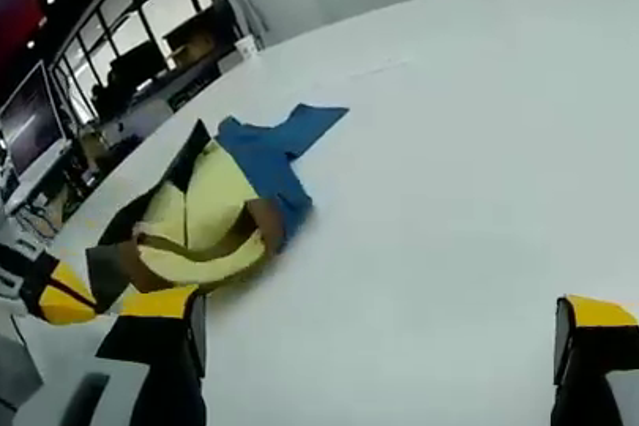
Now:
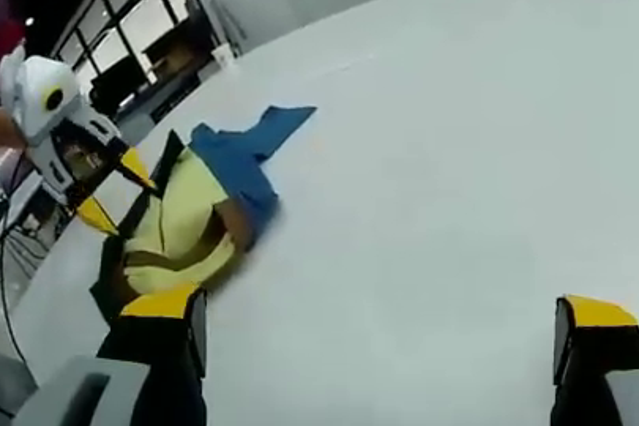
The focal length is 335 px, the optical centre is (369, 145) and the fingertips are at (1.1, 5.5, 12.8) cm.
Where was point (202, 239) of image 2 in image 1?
[230, 235]
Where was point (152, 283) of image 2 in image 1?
[175, 270]
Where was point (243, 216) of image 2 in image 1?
[276, 217]
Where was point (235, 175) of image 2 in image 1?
[265, 173]
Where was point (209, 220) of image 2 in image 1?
[238, 216]
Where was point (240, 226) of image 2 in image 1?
[272, 226]
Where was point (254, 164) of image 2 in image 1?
[285, 163]
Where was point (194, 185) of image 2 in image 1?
[222, 179]
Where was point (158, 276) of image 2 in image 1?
[179, 264]
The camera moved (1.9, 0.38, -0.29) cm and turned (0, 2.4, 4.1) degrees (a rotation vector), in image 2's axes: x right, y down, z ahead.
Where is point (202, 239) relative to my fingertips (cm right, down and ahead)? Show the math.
Match in image 1: (230, 235)
Lens distortion: too large to triangulate
Depth ≈ 23.9 cm
Right of the camera ≈ -13.5 cm
Down from the camera ≈ 7.7 cm
From the fingertips = (right, down, depth) - fingertips = (-13.5, 7.7, 23.9) - (1.1, 5.5, 12.8) = (-14.6, 2.2, 11.1) cm
Would the fingertips close on that exact spot? no
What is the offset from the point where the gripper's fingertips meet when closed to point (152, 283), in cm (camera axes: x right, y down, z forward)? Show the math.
Match in image 1: (175, 270)
Lens distortion: too large to triangulate
Depth ≈ 20.0 cm
Right of the camera ≈ -16.6 cm
Down from the camera ≈ 10.5 cm
From the fingertips = (right, down, depth) - fingertips = (-16.6, 10.5, 20.0) - (1.1, 5.5, 12.8) = (-17.7, 5.0, 7.2) cm
Would the fingertips close on that exact spot? no
